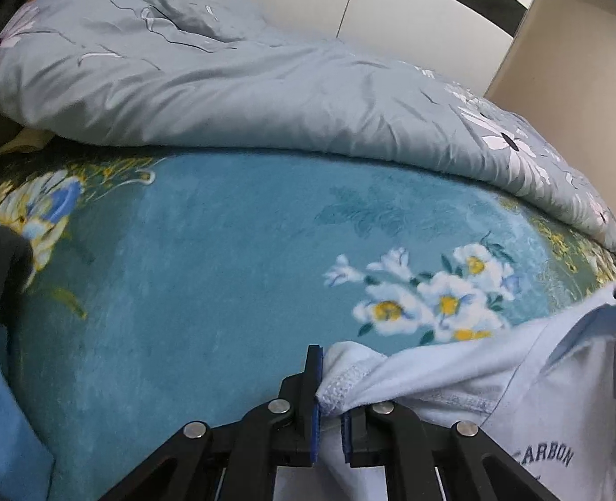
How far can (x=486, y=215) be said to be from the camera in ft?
1.089

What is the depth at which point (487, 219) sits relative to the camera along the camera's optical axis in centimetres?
32.6

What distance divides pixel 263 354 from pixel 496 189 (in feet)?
1.534

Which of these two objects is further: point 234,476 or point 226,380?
point 226,380

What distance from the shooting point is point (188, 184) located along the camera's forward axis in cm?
25.6

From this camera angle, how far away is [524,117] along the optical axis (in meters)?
1.895

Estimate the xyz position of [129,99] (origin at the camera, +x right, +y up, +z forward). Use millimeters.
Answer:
(-210, 183, 234)

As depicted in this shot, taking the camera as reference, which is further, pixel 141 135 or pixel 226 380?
pixel 141 135

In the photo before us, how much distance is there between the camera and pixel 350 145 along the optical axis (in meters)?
0.318

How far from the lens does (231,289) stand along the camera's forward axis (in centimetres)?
19.5

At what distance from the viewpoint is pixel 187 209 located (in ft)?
0.772

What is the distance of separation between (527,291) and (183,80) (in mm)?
498

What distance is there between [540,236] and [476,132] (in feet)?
0.692

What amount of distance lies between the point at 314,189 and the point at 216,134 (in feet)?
0.433

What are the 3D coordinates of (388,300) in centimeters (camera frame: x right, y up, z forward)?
(6.6, -4.1, 21.6)

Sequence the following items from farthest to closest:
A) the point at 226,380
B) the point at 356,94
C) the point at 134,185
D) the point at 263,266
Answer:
the point at 356,94 → the point at 134,185 → the point at 263,266 → the point at 226,380

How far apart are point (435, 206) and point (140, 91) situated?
0.389 meters

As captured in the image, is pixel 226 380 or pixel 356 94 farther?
pixel 356 94

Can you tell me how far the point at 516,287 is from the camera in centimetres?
25.6

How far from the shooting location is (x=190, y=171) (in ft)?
0.883

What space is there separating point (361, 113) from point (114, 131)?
30.8 cm

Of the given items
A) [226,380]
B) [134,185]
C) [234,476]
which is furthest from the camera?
[134,185]

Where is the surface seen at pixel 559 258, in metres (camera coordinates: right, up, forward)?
(0.437, 0.001, 0.327)
